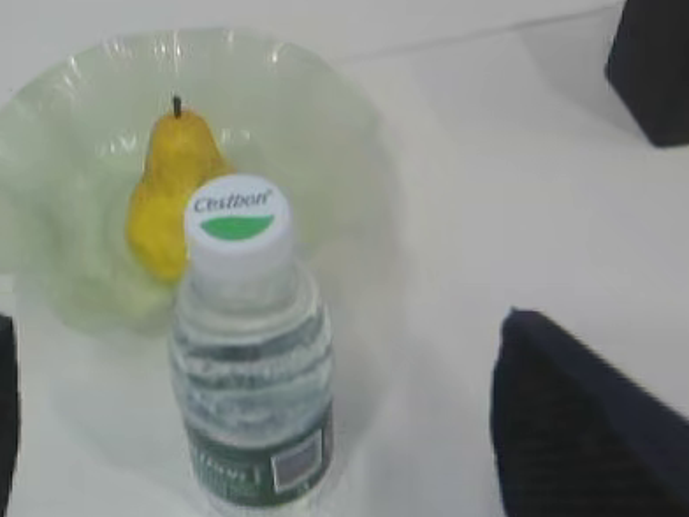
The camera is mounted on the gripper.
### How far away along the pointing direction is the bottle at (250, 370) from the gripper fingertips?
0.133 m

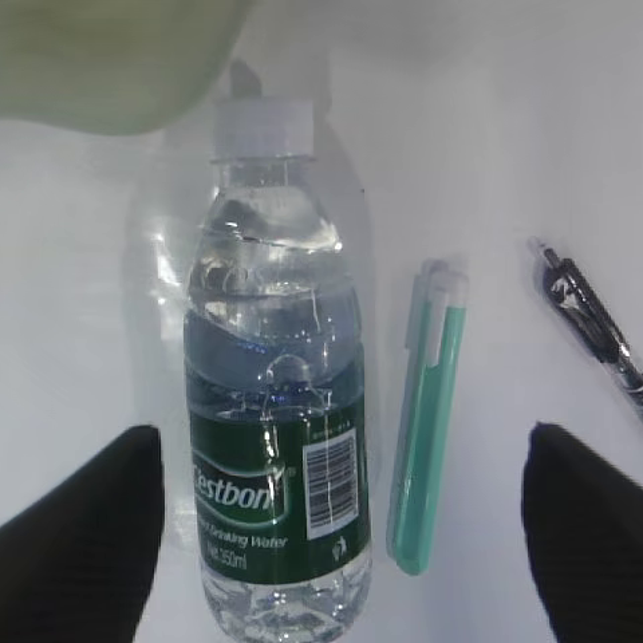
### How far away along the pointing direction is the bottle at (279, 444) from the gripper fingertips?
0.069 m

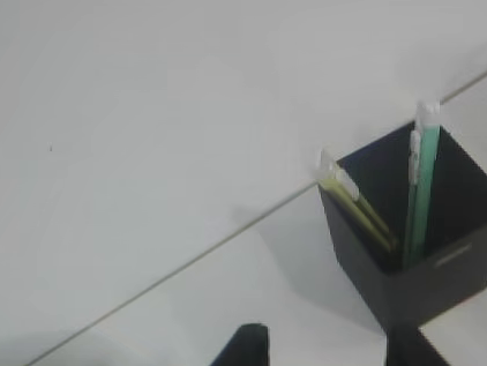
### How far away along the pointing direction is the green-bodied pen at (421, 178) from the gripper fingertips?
0.194 m

